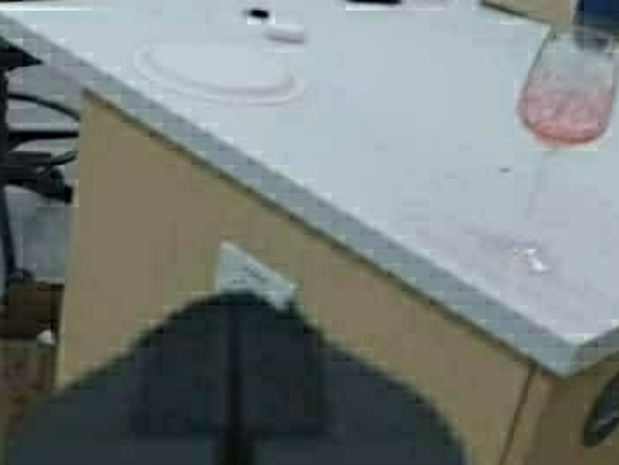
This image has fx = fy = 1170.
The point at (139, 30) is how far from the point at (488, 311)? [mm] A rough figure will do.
700
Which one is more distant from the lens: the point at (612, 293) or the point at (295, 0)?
point at (295, 0)
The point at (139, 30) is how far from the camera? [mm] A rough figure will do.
1490
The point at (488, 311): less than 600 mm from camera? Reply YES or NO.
NO
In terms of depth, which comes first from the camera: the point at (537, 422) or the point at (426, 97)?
point at (537, 422)
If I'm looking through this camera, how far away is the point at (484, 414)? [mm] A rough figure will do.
1044
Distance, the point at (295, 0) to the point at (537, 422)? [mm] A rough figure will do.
938
